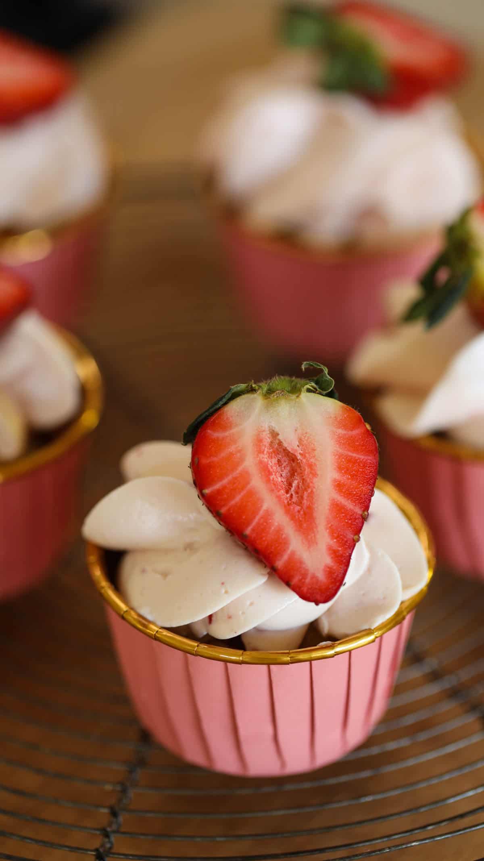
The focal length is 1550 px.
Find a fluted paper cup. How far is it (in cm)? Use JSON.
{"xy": [257, 686], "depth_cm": 29.0}
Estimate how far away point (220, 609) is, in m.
0.29
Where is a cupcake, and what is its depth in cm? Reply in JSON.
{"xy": [262, 579], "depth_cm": 28.4}
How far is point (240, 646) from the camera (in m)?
0.29
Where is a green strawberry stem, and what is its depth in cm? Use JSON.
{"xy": [267, 391], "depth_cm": 28.2}
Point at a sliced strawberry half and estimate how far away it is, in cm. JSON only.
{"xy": [288, 477], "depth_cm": 28.3}
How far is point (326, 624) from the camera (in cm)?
29.3
